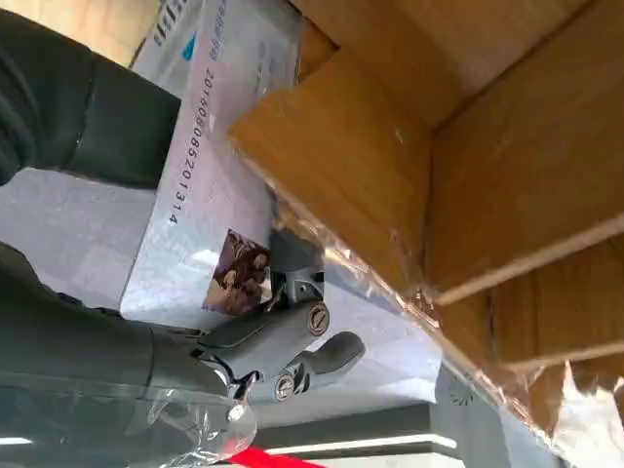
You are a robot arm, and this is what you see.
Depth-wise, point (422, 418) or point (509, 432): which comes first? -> Point (509, 432) is nearer.
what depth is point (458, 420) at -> 1.16 metres from the camera.
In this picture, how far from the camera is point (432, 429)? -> About 3.04 metres.
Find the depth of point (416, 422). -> The camera is 3.16 metres from point (416, 422).
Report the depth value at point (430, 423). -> Around 3.06 metres.
